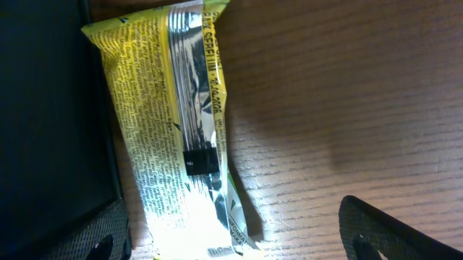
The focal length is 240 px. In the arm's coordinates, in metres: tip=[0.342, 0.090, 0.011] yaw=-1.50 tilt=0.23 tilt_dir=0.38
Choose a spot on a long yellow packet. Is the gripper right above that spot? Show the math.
Long yellow packet: pixel (156, 42)
Spot straight below the gripper: (229, 211)
Error right in the image ~ -0.026 m
Error up in the image ~ 0.066 m
Image right, in the arm's axes = (cos(yaw), sin(yaw)) = (cos(-1.50), sin(-1.50)) = (0.071, -0.997)
Image up, in the arm's axes = (-sin(yaw), cos(yaw)) = (0.997, 0.071)
Move = error right * image right + error up * image up = -0.026 * (0.071, -0.997) + 0.066 * (0.997, 0.071) = (0.064, 0.031) m
Goal = tip + move = (0.342, 0.090) + (0.064, 0.031) = (0.406, 0.121) m
Length of the move = sqrt(0.064**2 + 0.031**2) = 0.071 m
Lined up (within 0.02 m)? 0.071 >= 0.02, so no
